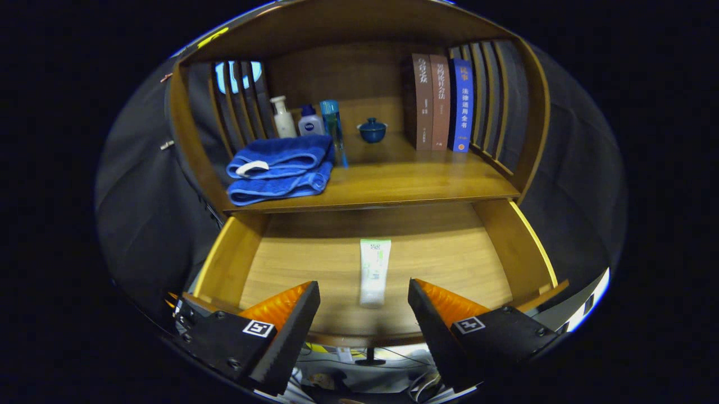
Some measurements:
How far does the camera sit from the spot at x=281, y=148? [cm] Round it. Leave out the unit. Answer: 30
Out of the spot at x=235, y=192 and the spot at x=322, y=239, which one is the farther away? Answer: spot at x=322, y=239
From the camera, how far is the spot at x=297, y=116? [cm] Round it. Leave out the unit. Answer: 45
For the spot at x=286, y=247 and the spot at x=272, y=275, whose distance to the camera is larger? Answer: spot at x=286, y=247
